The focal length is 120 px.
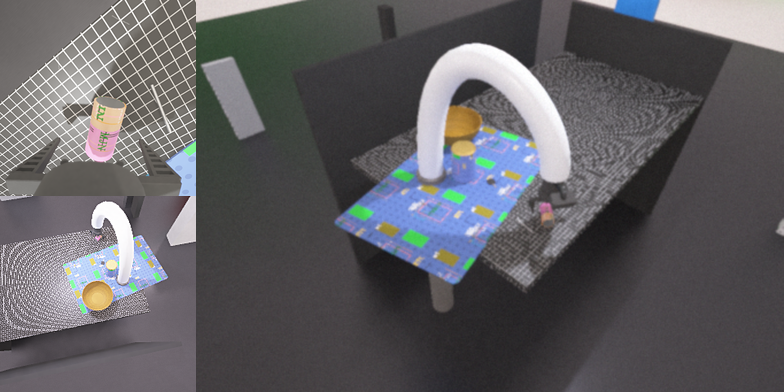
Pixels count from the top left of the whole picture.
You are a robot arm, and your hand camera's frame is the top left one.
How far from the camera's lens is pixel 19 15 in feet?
2.63

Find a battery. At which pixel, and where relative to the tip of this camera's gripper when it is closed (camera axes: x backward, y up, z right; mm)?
(104, 128), offset (18, 17, 5)

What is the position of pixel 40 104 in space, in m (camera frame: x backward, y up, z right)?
(-0.150, -0.007, -0.067)

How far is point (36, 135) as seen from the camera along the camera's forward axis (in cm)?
16.5

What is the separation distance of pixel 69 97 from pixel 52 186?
0.10 metres

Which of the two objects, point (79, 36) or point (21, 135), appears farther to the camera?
point (21, 135)

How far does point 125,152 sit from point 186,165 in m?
0.08

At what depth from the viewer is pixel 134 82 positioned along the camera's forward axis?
0.13m

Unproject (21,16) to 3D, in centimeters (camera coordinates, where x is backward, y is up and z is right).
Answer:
(-80.1, 51.3, -47.4)

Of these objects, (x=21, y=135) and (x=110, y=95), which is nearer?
(x=110, y=95)

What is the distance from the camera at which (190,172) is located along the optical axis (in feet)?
0.51

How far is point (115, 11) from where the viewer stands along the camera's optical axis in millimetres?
111

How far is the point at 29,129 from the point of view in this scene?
0.16 meters

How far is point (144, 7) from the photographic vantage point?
0.11 m

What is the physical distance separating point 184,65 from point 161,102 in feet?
0.15

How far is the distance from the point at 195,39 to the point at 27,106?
7.69 inches

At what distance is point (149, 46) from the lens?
0.12m
